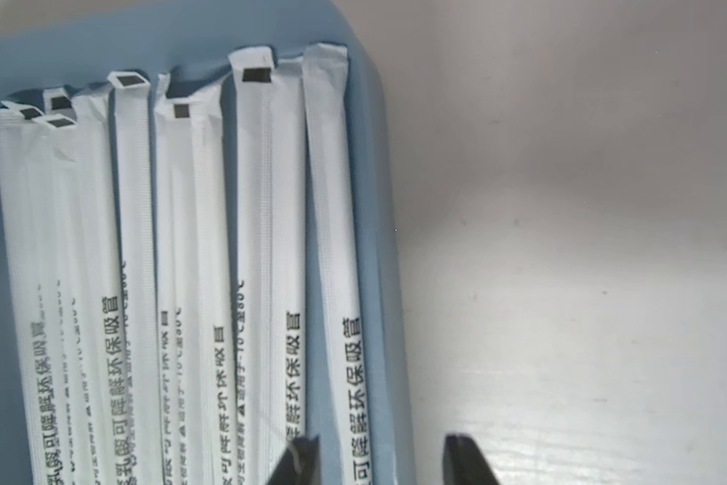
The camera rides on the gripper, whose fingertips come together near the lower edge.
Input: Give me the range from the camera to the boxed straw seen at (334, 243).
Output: 0.163m.
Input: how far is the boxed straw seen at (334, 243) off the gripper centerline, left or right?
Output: Left 0.012m.
